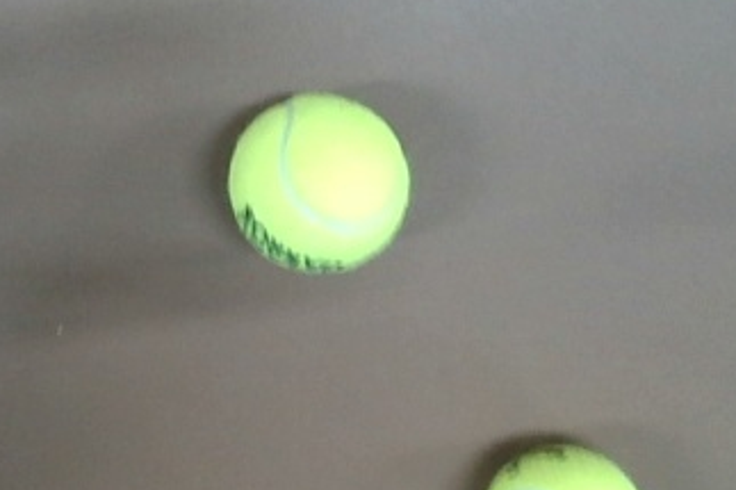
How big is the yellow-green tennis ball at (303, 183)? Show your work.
Actual size ≈ 6.6 cm
Opposite edges: (229, 183), (409, 183)
Size in the image = 409 − 229 = 180 px
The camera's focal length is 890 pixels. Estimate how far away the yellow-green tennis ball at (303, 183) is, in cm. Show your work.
Distance from the camera = focal length × actual size ÷ size in the image = 890 × 6.6 ÷ 180 = 32.6 cm
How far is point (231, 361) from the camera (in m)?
0.399
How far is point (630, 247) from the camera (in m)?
0.377
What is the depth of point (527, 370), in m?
0.397
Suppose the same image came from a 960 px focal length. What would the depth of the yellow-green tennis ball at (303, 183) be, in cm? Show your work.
Distance from the camera = focal length × actual size ÷ size in the image = 960 × 6.6 ÷ 180 = 35.2 cm
